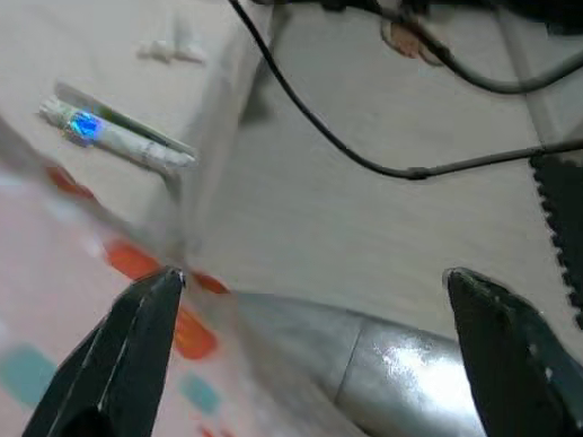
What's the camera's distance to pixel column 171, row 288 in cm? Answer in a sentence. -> Pixel column 171, row 288 appears at a camera distance of 10.5 centimeters.
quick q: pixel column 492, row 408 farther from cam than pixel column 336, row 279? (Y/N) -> N
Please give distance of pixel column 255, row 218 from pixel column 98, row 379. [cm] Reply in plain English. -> Straight-line distance, pixel column 255, row 218 to pixel column 98, row 379: 85.2 centimeters.
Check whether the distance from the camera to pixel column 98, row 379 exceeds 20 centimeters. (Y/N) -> N
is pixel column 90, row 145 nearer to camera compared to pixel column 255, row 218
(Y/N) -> Y
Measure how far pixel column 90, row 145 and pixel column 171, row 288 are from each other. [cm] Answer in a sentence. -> The direct distance between pixel column 90, row 145 and pixel column 171, row 288 works out to 32.7 centimeters.
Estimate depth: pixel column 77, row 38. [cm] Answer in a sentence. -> Measured from the camera, pixel column 77, row 38 is 46.3 centimeters away.
